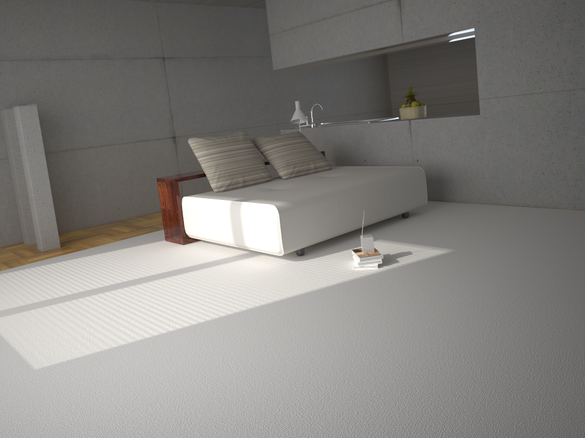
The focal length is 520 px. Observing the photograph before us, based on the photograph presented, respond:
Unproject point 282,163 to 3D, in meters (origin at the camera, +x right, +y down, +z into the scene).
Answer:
(-0.11, -0.64, 5.95)

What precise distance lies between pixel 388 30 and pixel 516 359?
4.86 meters

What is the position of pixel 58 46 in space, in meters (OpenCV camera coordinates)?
(-3.12, -2.31, 6.76)

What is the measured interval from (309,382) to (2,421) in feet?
4.69

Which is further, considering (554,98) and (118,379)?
(554,98)

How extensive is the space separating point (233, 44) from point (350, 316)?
21.6ft

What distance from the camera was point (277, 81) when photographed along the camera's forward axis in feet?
30.4

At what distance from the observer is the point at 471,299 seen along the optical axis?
327 cm

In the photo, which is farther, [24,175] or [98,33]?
[98,33]

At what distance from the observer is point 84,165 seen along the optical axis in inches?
282

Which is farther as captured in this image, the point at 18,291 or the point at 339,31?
the point at 339,31

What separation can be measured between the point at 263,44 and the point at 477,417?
7.99 meters

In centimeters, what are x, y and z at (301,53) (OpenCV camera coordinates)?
(13, -246, 753)

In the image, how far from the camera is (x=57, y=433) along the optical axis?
2343 mm

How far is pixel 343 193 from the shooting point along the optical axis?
483cm

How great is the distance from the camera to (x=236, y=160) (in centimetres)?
562

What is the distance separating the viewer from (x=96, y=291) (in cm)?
431

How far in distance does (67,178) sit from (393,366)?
5.82 metres

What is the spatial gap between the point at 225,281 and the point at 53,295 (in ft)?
4.71

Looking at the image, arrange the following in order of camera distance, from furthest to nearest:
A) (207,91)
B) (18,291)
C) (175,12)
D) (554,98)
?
(207,91)
(175,12)
(554,98)
(18,291)

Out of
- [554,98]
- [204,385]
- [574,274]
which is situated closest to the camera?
[204,385]

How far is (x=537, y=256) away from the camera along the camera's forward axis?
3.92 meters

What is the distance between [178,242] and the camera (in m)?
5.64
